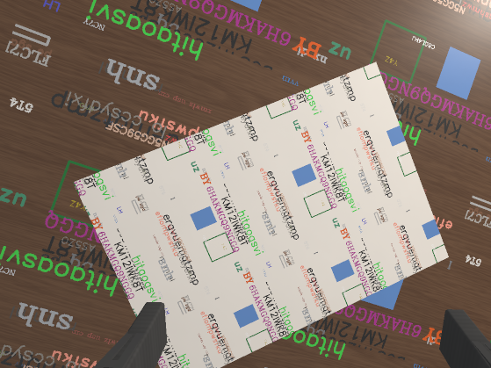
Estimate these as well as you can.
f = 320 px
Input: how far is the hand from the sheet of paper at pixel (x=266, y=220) at the finger tips
A rough figure will do.
Output: 7 in
Input: how far is the hand from the spot at pixel (x=412, y=315) at the finger tips
A rough figure will do.
Output: 10 in
Input: how far is the hand from the spot at pixel (x=260, y=257) at the finger tips
A rough figure will do.
Output: 7 in
Input: how far is the hand from the spot at pixel (x=2, y=361) at the finger tips
A rough figure will do.
Output: 12 in
